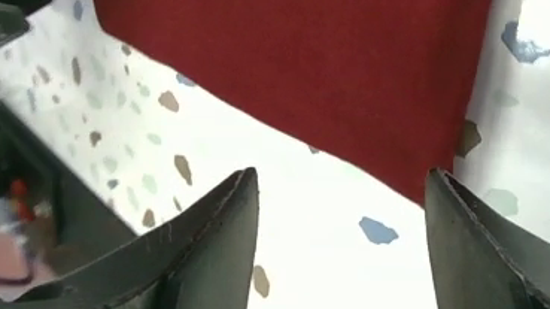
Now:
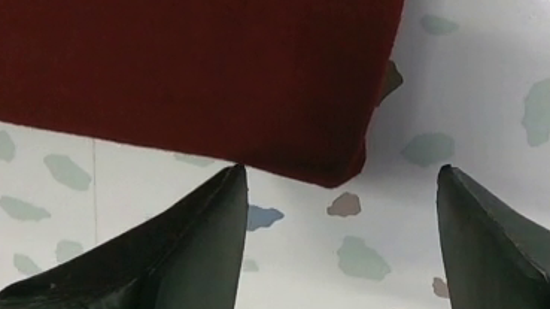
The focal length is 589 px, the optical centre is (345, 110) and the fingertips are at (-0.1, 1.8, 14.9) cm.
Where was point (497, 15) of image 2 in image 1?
[546, 98]
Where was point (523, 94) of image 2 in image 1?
out of view
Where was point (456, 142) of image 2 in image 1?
[519, 201]
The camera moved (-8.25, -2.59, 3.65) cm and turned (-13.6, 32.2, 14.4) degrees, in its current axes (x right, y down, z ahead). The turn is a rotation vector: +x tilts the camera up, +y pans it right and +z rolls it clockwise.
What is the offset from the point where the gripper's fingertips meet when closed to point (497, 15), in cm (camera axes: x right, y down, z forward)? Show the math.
In image 1: (546, 98)
Lens distortion: small
Corrected for the turn = (546, 98) rotated by (13.6, -32.2, -14.4) degrees = (180, -54)
Disparity in x = 180 - 497 = -317 px
Pixels from centre = 180 - 345 = -165 px
Depth = (focal length * move right - pixels from centre * move ahead) / disparity = (589 * (-8.25) - (-165) * 3.65) / (-317) = (-4859.25 - (-602.25)) / (-317) = -4257 / (-317) = 13.4 cm
Right of the camera = (x - centre x) * depth / focal length = (497 - 345) * 13.4 / 589 = 3.5 cm
Down from the camera = (y - centre y) * depth / focal length = (15 - 110) * 13.4 / 589 = -2.2 cm
From the fingertips = (right, down, depth) - fingertips = (3.5, -2.2, 13.4) - (-0.1, 1.8, 14.9) = (3.6, -4.0, -1.5) cm
Would the fingertips close on that exact spot? no
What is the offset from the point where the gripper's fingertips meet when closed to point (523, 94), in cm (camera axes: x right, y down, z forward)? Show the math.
In image 1: out of view, so can't triangulate
Depth ~ 14.4 cm
Right of the camera = (x - centre x) * depth / focal length = (523 - 345) * 14.4 / 589 = 4.4 cm
Down from the camera = (y - centre y) * depth / focal length = (94 - 110) * 14.4 / 589 = -0.4 cm
From the fingertips = (right, down, depth) - fingertips = (4.4, -0.4, 14.4) - (-0.1, 1.8, 14.9) = (4.5, -2.2, -0.5) cm
Would the fingertips close on that exact spot? no
